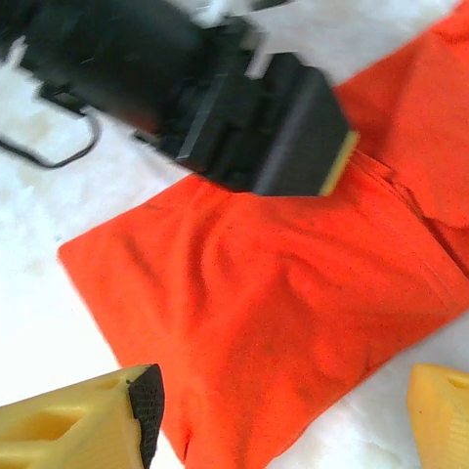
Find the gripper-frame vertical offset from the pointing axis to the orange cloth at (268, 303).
down: 4.6 cm

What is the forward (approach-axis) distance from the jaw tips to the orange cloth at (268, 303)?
9.8 cm

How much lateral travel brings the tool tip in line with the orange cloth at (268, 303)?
left: 0.8 cm

